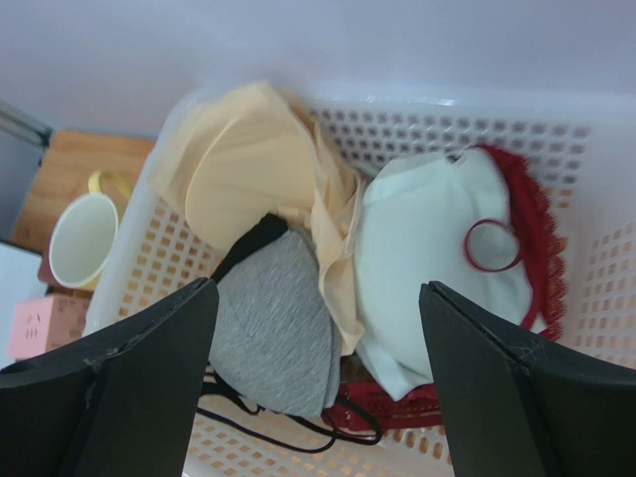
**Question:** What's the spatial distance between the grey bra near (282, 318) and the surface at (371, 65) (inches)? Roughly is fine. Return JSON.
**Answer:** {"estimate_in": 7}

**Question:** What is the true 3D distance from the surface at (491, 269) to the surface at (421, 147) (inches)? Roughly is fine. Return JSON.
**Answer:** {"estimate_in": 4}

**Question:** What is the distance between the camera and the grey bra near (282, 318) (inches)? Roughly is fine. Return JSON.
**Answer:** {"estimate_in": 11}

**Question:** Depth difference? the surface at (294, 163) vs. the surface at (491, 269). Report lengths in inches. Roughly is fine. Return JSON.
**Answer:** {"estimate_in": 2}

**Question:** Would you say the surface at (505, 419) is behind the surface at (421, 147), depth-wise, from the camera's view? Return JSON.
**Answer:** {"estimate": false}

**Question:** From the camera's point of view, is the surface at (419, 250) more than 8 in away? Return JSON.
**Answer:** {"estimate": true}

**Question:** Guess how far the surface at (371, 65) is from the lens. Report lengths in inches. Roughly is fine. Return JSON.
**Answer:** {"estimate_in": 10}

